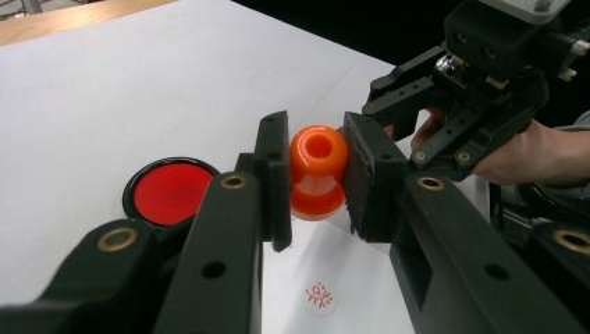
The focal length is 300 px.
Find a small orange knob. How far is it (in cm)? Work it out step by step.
Pixel: (317, 149)
Edges: (318, 125), (318, 219)
Size in the image = 219 - 125 = 94 px
True size: about 3.3 cm
Distance = focal length * true size / size in the image = 300 * 3.3 / 94 = 10.5 cm
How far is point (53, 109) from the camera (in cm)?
25.6
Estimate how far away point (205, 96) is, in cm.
31.4
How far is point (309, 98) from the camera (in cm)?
35.5
